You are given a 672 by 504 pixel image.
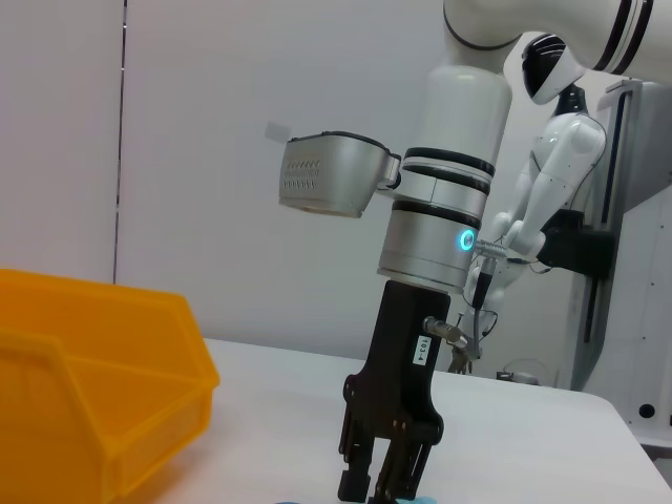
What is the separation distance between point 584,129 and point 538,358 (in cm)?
88.1

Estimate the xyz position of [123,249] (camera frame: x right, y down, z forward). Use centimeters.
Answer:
(-25.7, -0.7, 80.2)

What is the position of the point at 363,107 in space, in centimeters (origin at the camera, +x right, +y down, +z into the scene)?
(4.0, -17.0, 73.9)

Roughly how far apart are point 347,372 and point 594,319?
4.223ft

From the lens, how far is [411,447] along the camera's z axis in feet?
1.262

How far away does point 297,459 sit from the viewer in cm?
49.6

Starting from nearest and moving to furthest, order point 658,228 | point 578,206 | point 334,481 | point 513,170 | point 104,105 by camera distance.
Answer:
point 334,481
point 104,105
point 658,228
point 578,206
point 513,170

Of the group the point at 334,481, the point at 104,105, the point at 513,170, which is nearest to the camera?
the point at 334,481

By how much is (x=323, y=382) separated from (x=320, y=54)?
14.56 inches

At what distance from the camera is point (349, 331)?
78.2cm

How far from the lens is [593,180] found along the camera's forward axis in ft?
6.030

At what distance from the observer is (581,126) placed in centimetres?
167.2

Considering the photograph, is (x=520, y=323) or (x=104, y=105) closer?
(x=104, y=105)

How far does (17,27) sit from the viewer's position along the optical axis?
579mm

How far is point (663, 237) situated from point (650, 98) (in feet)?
1.176

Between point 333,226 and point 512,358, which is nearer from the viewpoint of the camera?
point 333,226

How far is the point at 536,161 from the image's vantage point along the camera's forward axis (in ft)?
6.148

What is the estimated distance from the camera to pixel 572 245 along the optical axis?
71.17 inches

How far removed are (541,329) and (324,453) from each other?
1849mm

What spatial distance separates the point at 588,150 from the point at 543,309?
0.695 meters

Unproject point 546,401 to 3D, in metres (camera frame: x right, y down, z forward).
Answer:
(0.227, 0.153, 0.673)

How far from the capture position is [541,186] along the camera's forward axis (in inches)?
68.86
